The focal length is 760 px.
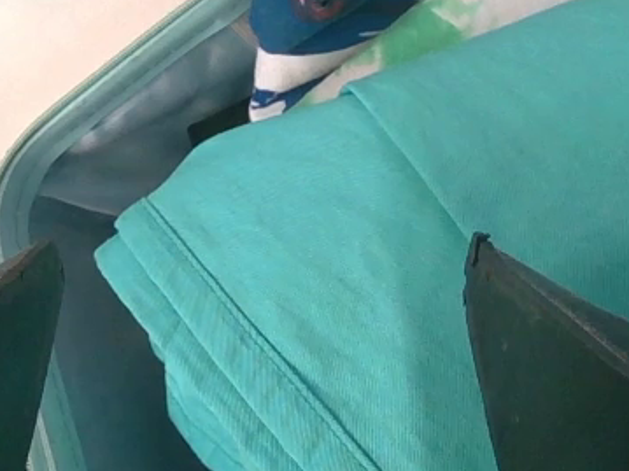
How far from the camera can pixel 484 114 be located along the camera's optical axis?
188mm

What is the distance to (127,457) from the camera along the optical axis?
32.4cm

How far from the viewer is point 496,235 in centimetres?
16.9

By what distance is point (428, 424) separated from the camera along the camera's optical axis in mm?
165

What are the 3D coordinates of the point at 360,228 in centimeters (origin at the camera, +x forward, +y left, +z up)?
(19.1, -1.1, 0.2)

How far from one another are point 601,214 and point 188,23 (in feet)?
0.639

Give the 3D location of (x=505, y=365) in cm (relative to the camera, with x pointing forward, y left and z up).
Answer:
(12.8, -3.1, -2.1)

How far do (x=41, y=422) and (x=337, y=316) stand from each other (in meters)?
0.177

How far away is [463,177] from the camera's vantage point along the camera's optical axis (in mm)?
180

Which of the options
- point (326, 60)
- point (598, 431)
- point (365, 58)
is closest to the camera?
point (598, 431)

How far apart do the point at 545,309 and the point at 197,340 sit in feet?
0.370

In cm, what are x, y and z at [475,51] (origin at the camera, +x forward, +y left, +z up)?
(20.7, -4.4, 5.1)

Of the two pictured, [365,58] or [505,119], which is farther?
[365,58]

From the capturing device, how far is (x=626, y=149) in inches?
6.53

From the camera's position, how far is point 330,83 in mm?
267

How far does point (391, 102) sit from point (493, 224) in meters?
0.050

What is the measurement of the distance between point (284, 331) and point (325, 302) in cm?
1.2

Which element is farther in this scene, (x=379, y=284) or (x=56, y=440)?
(x=56, y=440)

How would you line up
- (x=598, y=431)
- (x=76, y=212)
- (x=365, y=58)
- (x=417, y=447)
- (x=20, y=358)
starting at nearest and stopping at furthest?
(x=598, y=431) → (x=20, y=358) → (x=417, y=447) → (x=365, y=58) → (x=76, y=212)

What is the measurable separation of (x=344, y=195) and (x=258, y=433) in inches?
2.49

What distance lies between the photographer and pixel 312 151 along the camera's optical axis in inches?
8.36

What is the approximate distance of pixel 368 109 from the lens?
0.681 feet
